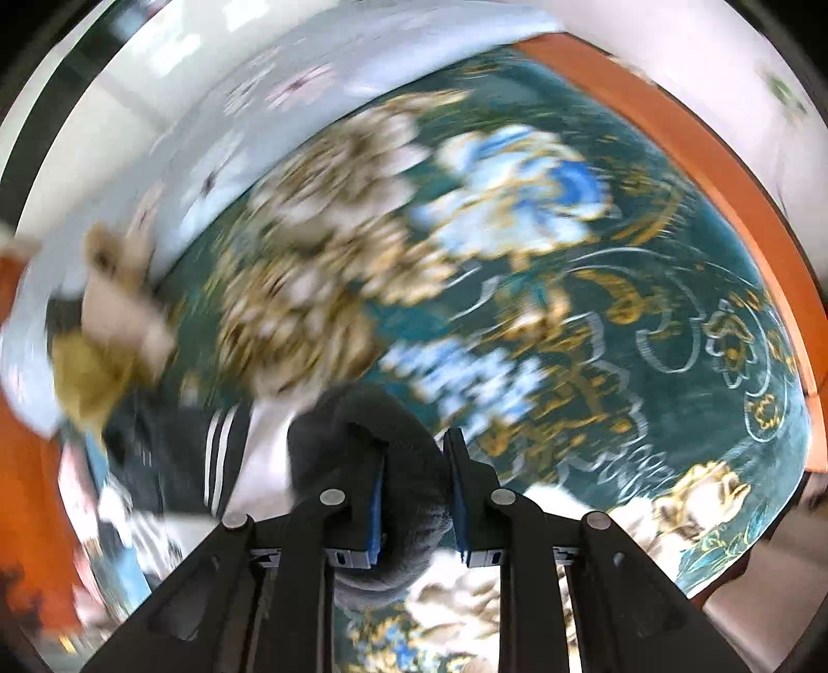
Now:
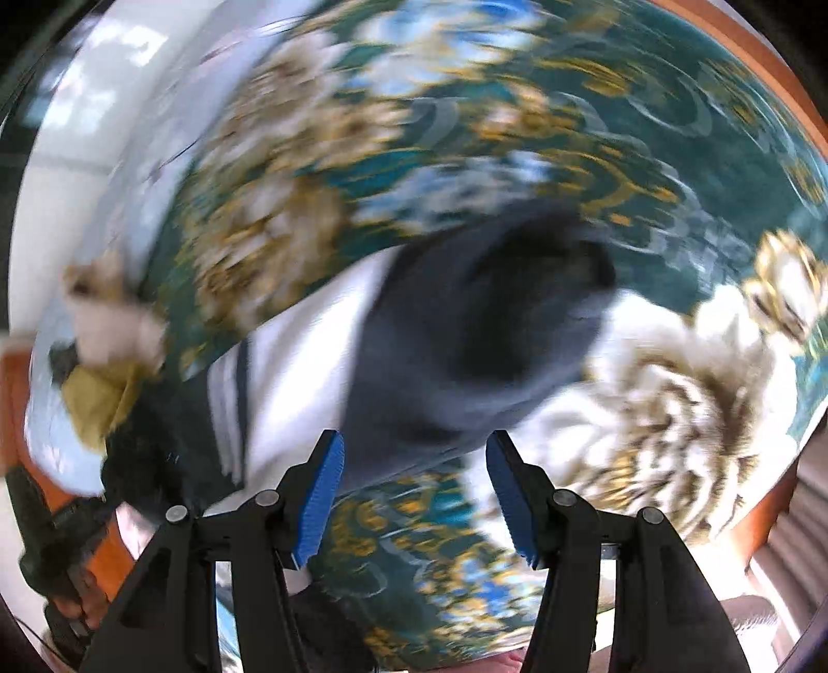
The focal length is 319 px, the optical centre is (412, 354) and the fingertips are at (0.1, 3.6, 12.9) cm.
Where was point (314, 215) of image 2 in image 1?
[348, 335]
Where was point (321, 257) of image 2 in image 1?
[344, 376]
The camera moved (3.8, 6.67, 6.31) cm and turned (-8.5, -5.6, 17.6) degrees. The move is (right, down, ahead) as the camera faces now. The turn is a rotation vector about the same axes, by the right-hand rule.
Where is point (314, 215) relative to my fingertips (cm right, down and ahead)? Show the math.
In image 1: (348, 335)
Lens distortion: too large to triangulate
Estimated depth ≈ 23.3 cm
Right of the camera ≈ -8.0 cm
Down from the camera ≈ -11.3 cm
Offset = (right, down, depth) − fingertips = (-8.0, -11.3, 23.3) − (0.1, 3.6, 12.9) = (-8.1, -14.9, 10.4) cm
If I closed now, would that point be between the fingertips? no
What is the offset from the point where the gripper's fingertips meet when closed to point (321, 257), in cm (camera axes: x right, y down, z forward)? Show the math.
In image 1: (344, 376)
Lens distortion: too large to triangulate
Estimated depth ≈ 23.2 cm
Right of the camera ≈ -7.1 cm
Down from the camera ≈ -7.5 cm
Offset = (right, down, depth) − fingertips = (-7.1, -7.5, 23.2) − (0.1, 3.6, 12.9) = (-7.2, -11.1, 10.3) cm
If I closed now, would that point be between the fingertips? no
